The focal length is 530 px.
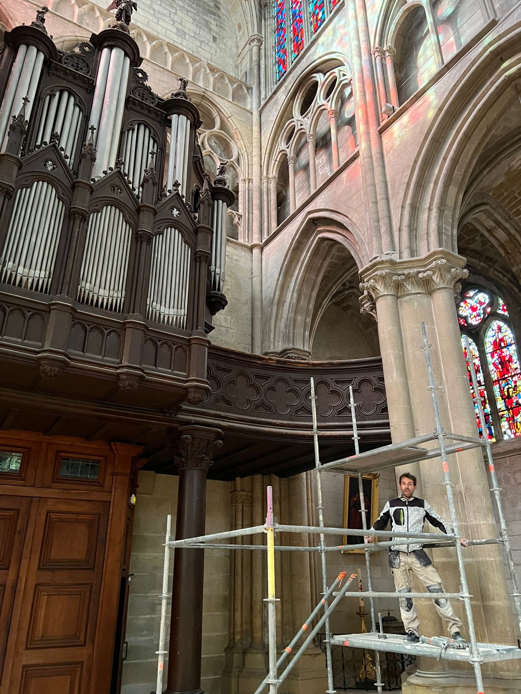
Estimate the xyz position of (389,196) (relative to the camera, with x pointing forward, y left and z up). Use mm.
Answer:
(9195, -2227, 2609)

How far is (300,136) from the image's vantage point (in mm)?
13688

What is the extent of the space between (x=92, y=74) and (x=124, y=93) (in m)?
0.67

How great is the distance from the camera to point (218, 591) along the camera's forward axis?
1029 cm

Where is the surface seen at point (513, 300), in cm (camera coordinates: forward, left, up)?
(1342, -639, 118)

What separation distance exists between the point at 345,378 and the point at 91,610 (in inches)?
202

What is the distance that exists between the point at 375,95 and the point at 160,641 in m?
10.0

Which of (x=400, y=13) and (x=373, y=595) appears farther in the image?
(x=400, y=13)

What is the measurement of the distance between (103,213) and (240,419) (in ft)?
11.3

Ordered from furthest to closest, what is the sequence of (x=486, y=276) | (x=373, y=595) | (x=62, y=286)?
(x=486, y=276), (x=62, y=286), (x=373, y=595)

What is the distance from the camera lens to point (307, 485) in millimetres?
10938

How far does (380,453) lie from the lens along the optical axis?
5.89 meters

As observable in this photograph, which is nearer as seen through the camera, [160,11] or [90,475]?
[90,475]

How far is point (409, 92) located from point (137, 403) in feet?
26.5

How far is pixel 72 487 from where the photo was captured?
7.91 meters

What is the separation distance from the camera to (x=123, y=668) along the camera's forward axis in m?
8.73

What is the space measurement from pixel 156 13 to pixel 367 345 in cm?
1139

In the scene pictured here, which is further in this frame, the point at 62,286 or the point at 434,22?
the point at 434,22

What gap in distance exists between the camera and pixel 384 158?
9609 millimetres

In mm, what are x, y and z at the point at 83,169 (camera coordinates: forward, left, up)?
(7059, 2345, 2363)

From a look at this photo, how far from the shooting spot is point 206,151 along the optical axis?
14047mm

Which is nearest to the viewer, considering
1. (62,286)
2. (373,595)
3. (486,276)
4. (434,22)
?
(373,595)

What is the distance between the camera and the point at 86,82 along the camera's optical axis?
27.6 ft
